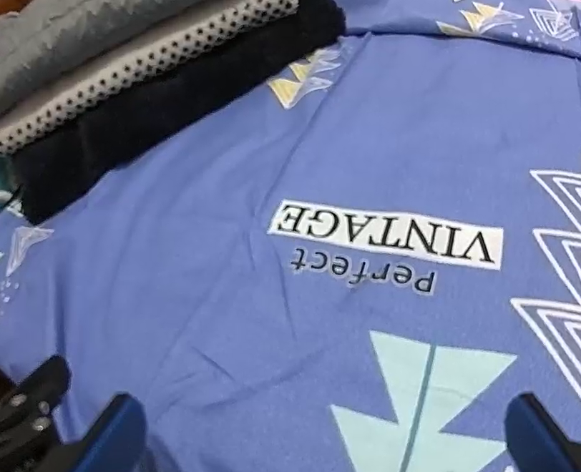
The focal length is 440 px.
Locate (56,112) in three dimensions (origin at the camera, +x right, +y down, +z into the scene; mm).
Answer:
(-285, -156, 471)

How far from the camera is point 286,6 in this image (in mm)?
486

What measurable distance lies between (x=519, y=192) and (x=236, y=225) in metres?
0.222

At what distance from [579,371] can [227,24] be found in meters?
0.491

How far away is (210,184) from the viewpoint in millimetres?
409

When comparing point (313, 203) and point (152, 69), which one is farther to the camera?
point (152, 69)

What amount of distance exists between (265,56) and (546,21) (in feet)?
1.137

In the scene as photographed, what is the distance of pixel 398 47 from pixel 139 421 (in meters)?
0.495

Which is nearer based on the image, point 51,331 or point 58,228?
point 51,331

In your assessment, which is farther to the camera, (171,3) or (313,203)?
(171,3)

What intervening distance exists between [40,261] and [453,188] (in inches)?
16.86

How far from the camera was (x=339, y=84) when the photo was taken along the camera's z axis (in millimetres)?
450

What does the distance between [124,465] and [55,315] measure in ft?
1.022

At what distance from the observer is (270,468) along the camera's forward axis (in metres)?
0.223

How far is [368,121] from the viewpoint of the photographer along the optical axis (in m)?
0.397

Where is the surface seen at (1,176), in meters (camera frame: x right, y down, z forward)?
(-0.426, -0.098, 0.544)

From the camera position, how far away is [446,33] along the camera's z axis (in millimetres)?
467

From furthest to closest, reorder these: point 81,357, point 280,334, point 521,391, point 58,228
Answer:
point 58,228 > point 81,357 > point 280,334 > point 521,391

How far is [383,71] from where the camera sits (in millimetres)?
451

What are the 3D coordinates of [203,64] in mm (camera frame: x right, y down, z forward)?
(-107, -208, 500)

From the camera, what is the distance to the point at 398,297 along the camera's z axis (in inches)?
10.70

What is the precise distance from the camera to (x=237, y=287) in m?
0.312

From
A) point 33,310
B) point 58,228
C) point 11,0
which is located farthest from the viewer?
point 11,0
